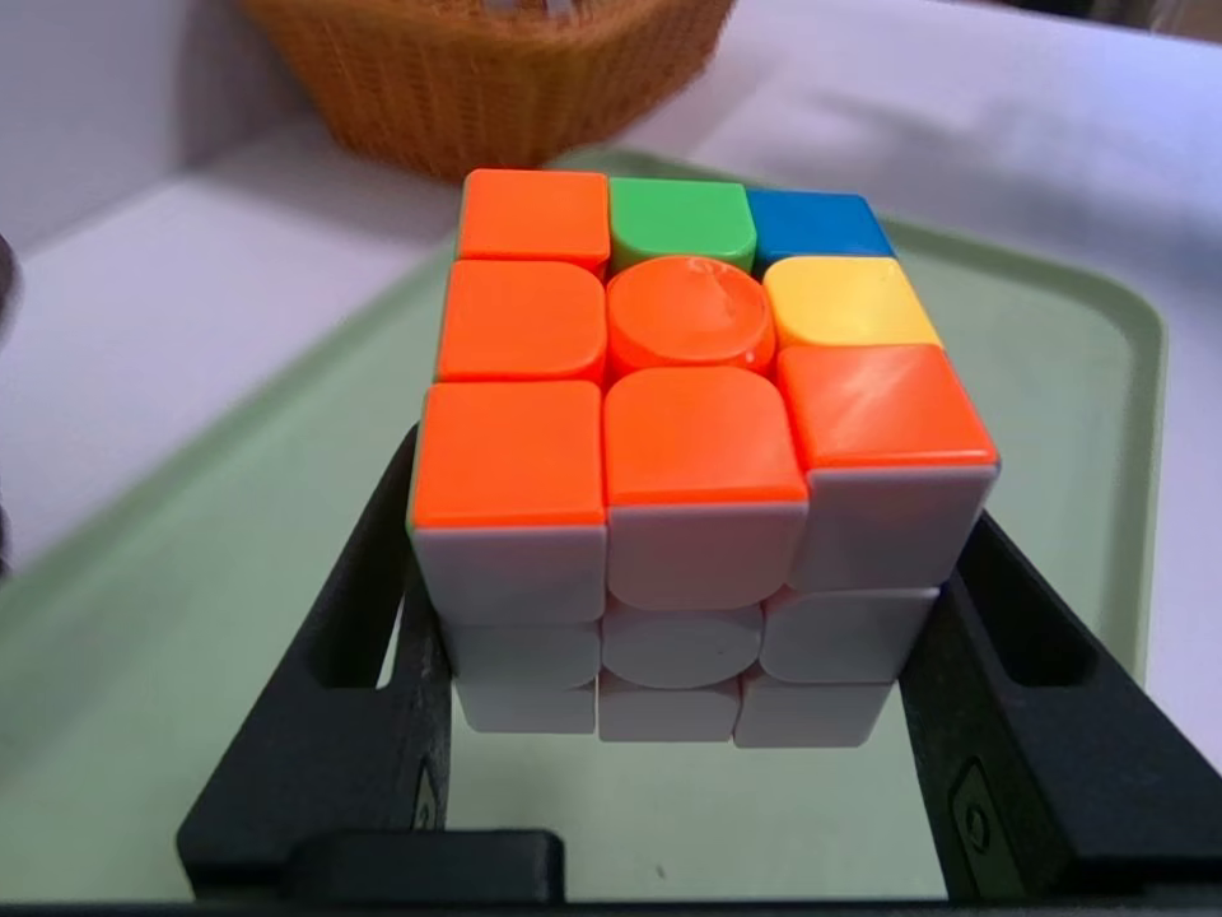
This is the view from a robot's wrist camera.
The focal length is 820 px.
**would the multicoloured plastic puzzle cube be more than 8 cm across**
No.

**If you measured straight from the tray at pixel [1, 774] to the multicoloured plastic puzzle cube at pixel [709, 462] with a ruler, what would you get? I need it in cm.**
It comes to 19.9 cm.

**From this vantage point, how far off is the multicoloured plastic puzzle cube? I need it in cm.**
About 7.8 cm from the camera.

